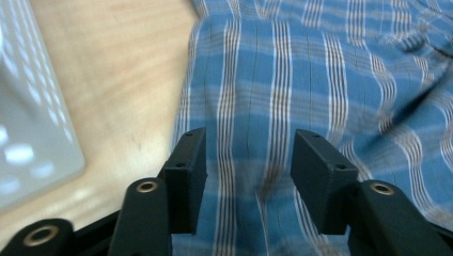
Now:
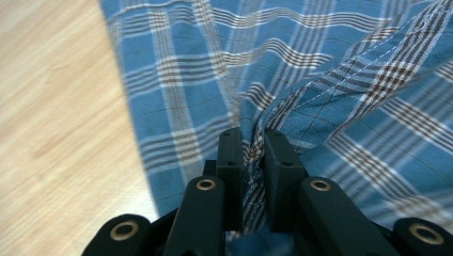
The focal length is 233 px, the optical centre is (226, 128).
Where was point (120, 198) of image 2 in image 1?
[172, 35]
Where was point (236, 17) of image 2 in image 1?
out of view
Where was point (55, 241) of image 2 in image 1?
[126, 44]
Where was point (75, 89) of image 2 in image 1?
out of view
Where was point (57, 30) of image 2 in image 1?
out of view
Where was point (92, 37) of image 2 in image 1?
out of view
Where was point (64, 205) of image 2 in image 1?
[133, 32]
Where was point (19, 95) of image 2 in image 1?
out of view
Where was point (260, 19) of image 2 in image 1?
out of view
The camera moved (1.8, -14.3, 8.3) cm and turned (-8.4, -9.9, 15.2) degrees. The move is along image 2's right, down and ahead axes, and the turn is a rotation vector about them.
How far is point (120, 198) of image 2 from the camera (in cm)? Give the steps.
In image 1: (172, 35)
Lens distortion: small
Without the rotation = (172, 35) rotated by (8.4, 9.9, -15.2) degrees = (183, 10)
Shift in y = 10 - 198 = -188 px
Pixels from centre = 10 - 128 = -118 px
Depth = (focal length × move down - pixels from centre × move ahead) / shift = (233 × (-14.3) - (-118) × 8.3) / (-188) = (-3331.9 - (-979.4)) / (-188) = -2352.5 / (-188) = 12.5 cm
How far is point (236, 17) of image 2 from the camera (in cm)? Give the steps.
In image 1: out of view, so can't triangulate
Depth by eye ≈ 16.2 cm
